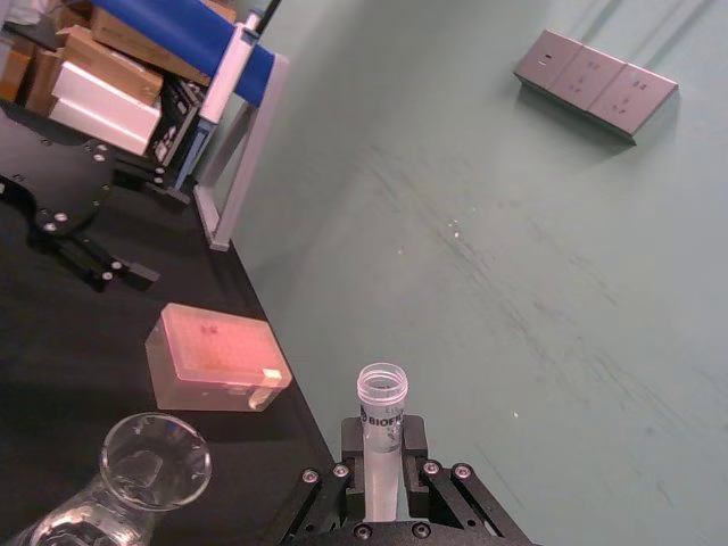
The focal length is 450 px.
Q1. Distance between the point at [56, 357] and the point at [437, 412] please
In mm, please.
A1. about 611mm

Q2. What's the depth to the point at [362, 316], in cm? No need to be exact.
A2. about 96cm

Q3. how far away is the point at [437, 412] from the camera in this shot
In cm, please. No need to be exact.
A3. about 80cm

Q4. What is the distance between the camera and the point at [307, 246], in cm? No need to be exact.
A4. about 112cm

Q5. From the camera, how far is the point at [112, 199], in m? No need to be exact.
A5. about 0.58m

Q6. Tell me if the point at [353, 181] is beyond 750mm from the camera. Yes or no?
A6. yes

